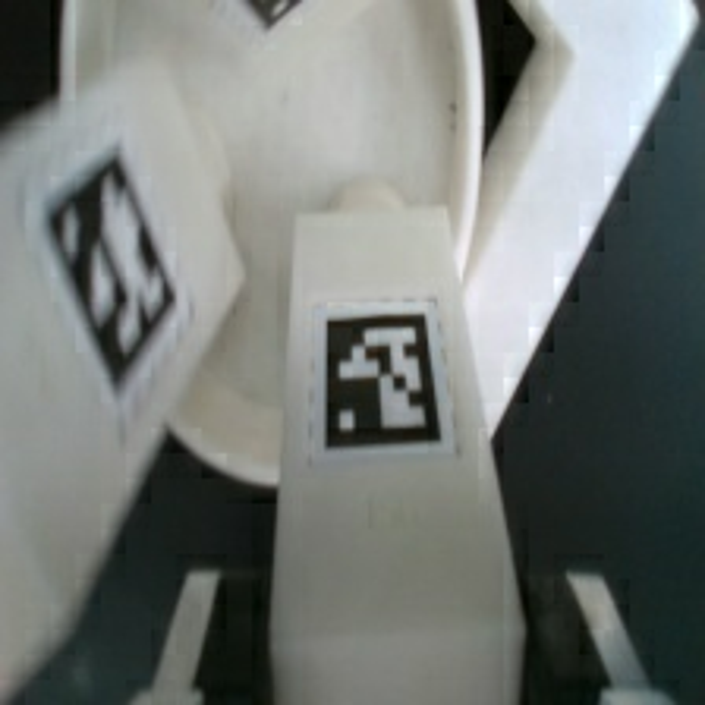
1. the depth at the spot at (x=413, y=243)?
a. 10.1 centimetres b. 4.7 centimetres c. 21.7 centimetres
a
2. the depth at the spot at (x=568, y=404)?
a. 29.5 centimetres b. 16.6 centimetres
b
3. the depth at the spot at (x=527, y=533)?
a. 17.7 centimetres b. 49.4 centimetres c. 82.7 centimetres d. 29.6 centimetres
a
4. the depth at the spot at (x=105, y=464)?
a. 8.9 centimetres b. 17.0 centimetres
a
5. the depth at the spot at (x=102, y=609)?
a. 5.7 centimetres b. 10.4 centimetres c. 18.8 centimetres d. 34.2 centimetres
c
6. the depth at the spot at (x=366, y=284)?
a. 9.6 centimetres b. 5.3 centimetres c. 17.3 centimetres
a
7. Between the spot at (x=590, y=514) and the spot at (x=527, y=533), what's the distance?
2.2 centimetres
